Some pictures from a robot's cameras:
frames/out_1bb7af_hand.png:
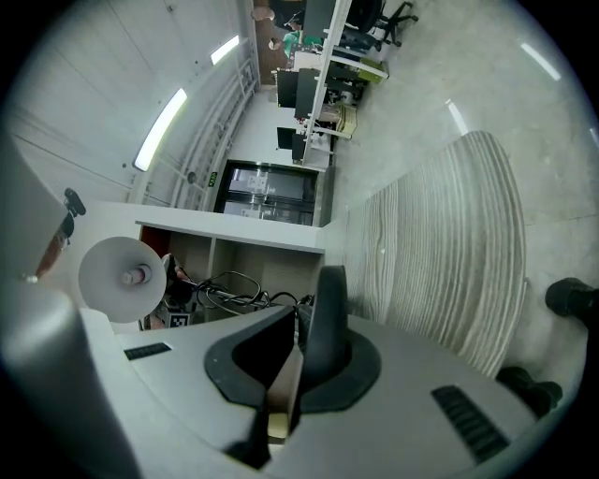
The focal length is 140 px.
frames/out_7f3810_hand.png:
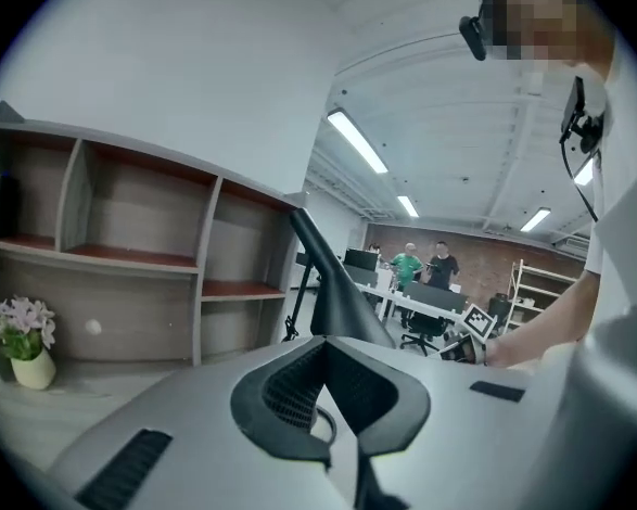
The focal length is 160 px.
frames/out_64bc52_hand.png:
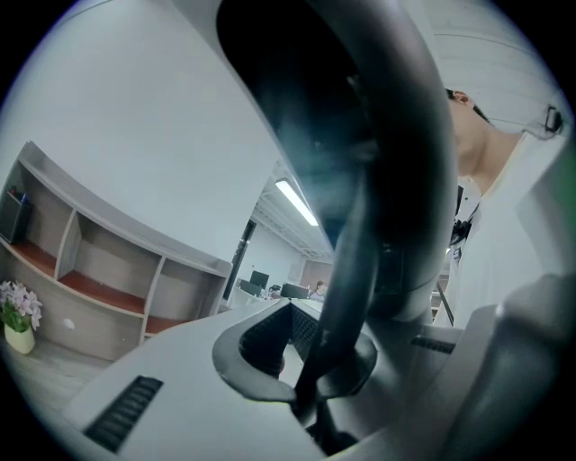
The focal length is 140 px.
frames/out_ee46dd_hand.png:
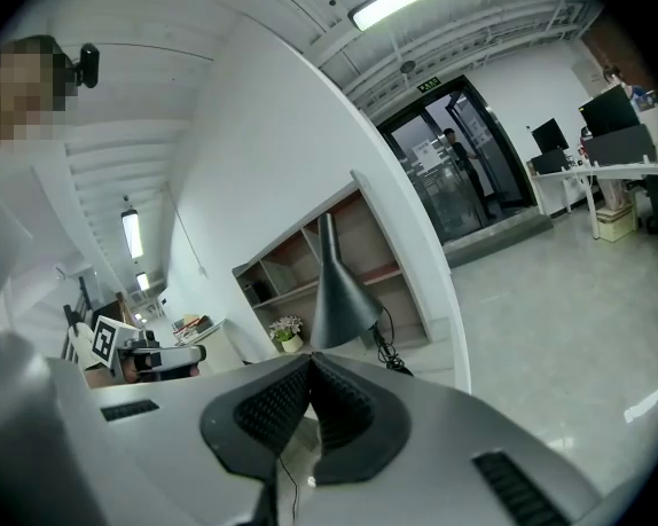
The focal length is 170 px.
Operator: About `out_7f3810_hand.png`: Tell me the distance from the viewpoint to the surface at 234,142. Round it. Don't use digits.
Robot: Forty-two centimetres
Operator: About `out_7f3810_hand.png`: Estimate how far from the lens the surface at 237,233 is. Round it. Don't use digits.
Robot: Forty-eight centimetres
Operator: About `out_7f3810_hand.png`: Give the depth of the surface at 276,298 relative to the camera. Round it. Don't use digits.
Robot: Fifty-three centimetres
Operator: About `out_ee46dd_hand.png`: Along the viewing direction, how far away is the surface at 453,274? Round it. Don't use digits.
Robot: Two hundred thirty-three centimetres
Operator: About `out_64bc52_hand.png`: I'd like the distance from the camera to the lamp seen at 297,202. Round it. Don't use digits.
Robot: One hundred ninety-eight centimetres
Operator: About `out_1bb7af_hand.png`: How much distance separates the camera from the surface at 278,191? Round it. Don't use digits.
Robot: Three hundred fifteen centimetres
